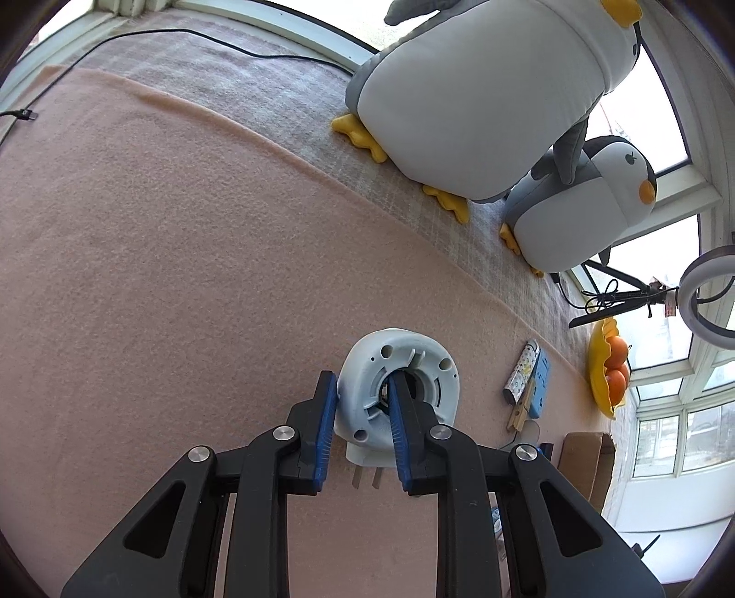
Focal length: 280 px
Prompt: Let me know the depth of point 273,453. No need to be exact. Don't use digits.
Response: Sixty-seven millimetres.

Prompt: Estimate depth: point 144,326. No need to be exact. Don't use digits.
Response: One hundred nine millimetres.

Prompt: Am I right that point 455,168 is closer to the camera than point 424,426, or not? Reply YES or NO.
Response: NO.

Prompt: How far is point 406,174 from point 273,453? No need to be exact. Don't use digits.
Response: Two hundred twenty-two millimetres.

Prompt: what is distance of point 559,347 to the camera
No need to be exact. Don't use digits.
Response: Three hundred twenty-six millimetres.

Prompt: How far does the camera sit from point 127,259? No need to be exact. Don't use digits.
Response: One hundred nine millimetres.

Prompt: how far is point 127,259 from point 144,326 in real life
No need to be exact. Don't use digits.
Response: Thirty-eight millimetres.

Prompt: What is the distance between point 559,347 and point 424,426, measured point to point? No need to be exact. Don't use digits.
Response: Three hundred fifty-four millimetres.

